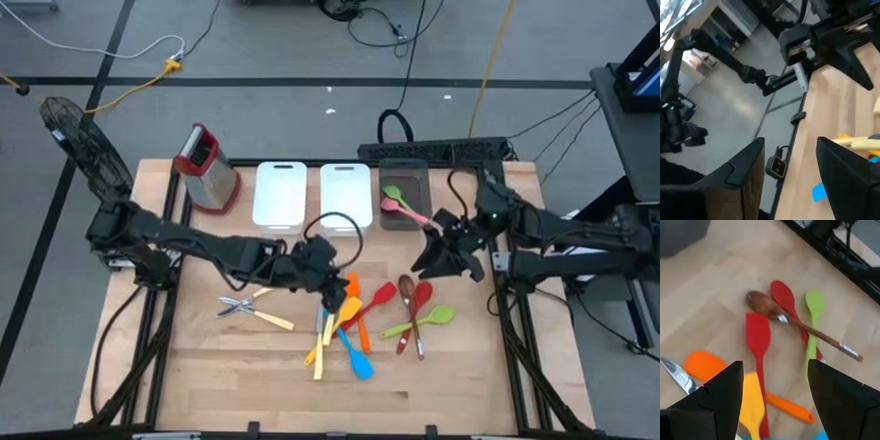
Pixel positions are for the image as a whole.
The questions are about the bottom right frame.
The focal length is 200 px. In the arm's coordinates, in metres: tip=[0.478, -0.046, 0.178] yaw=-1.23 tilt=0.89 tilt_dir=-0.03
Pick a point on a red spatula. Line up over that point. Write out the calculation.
Red spatula: pixel (758, 336)
Where the gripper would land: (708, 402)
Offset right in the image ≈ 0.058 m
Offset up in the image ≈ 0.093 m
Image right, in the arm's axes = (cos(yaw), sin(yaw)) = (cos(-1.23), sin(-1.23)) = (0.334, -0.942)
Image up, in the arm's axes = (-sin(yaw), cos(yaw)) = (0.942, 0.334)
Move = offset right × image right + offset up × image up = 0.058 × (0.334, -0.942) + 0.093 × (0.942, 0.334) = (0.107, -0.024) m
New position = tip + move = (0.478, -0.046) + (0.107, -0.024) = (0.585, -0.070) m
Distance to move = √(0.107² + (-0.024)²) = 0.110 m
Already lined up (within 0.02 m)? 0.110 ≥ 0.02, so no
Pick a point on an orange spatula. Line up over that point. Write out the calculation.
Orange spatula: pixel (706, 365)
Where the gripper would land: (708, 402)
Offset right in the image ≈ -0.011 m
Offset up in the image ≈ 0.045 m
Image right, in the arm's axes = (cos(yaw), sin(yaw)) = (cos(-1.23), sin(-1.23)) = (0.334, -0.942)
Image up, in the arm's axes = (-sin(yaw), cos(yaw)) = (0.942, 0.334)
Move = offset right × image right + offset up × image up = -0.011 × (0.334, -0.942) + 0.045 × (0.942, 0.334) = (0.039, 0.025) m
New position = tip + move = (0.478, -0.046) + (0.039, 0.025) = (0.517, -0.021) m
Distance to move = √(0.039² + 0.025²) = 0.046 m
Already lined up (within 0.02 m)? 0.046 ≥ 0.02, so no
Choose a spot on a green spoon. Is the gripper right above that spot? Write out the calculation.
Green spoon: pixel (815, 306)
Where the gripper would land: (708, 402)
Offset right in the image ≈ 0.176 m
Offset up in the image ≈ 0.179 m
Image right, in the arm's axes = (cos(yaw), sin(yaw)) = (cos(-1.23), sin(-1.23)) = (0.334, -0.942)
Image up, in the arm's axes = (-sin(yaw), cos(yaw)) = (0.942, 0.334)
Move = offset right × image right + offset up × image up = 0.176 × (0.334, -0.942) + 0.179 × (0.942, 0.334) = (0.227, -0.106) m
New position = tip + move = (0.478, -0.046) + (0.227, -0.106) = (0.705, -0.152) m
Distance to move = √(0.227² + (-0.106)²) = 0.251 m
Lined up (within 0.02 m)? 0.251 ≥ 0.02, so no
